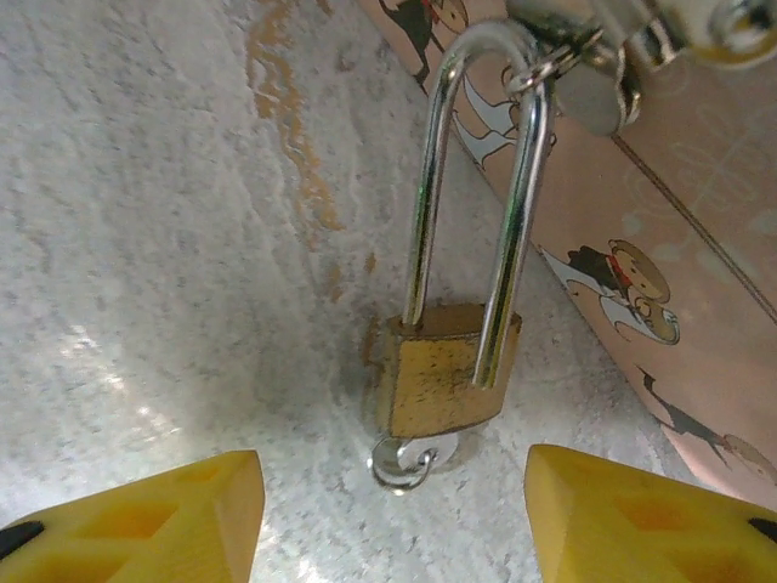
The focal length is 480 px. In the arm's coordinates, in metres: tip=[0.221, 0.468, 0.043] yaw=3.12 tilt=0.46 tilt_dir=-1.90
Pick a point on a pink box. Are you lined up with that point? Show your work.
Pink box: at (679, 279)
Where the gripper would land: (381, 437)
Gap right in the image ≈ 0.041 m
Gap up in the image ≈ 0.037 m
Image right, in the arm's axes = (cos(yaw), sin(yaw)) = (cos(3.12), sin(3.12)) = (-1.000, 0.022)
Image up, in the arm's axes = (-sin(yaw), cos(yaw)) = (-0.022, -1.000)
Move = gap right · image right + gap up · image up = 0.041 · (-1.000, 0.022) + 0.037 · (-0.022, -1.000) = (-0.042, -0.036) m
Goal = tip + move = (0.221, 0.468) + (-0.042, -0.036) = (0.179, 0.432) m
Length of the move = √((-0.042)² + (-0.036)²) = 0.055 m
Lined up (within 0.02 m)? 0.055 ≥ 0.02, so no
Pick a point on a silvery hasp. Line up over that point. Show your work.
Silvery hasp: at (583, 60)
Where the gripper would land: (381, 437)
Gap right in the image ≈ 0.018 m
Gap up in the image ≈ 0.062 m
Image right, in the arm's axes = (cos(yaw), sin(yaw)) = (cos(3.12), sin(3.12)) = (-1.000, 0.022)
Image up, in the arm's axes = (-sin(yaw), cos(yaw)) = (-0.022, -1.000)
Move = gap right · image right + gap up · image up = 0.018 · (-1.000, 0.022) + 0.062 · (-0.022, -1.000) = (-0.019, -0.062) m
Goal = tip + move = (0.221, 0.468) + (-0.019, -0.062) = (0.202, 0.406) m
Length of the move = √((-0.019)² + (-0.062)²) = 0.065 m
Already lined up (within 0.02 m)? 0.065 ≥ 0.02, so no
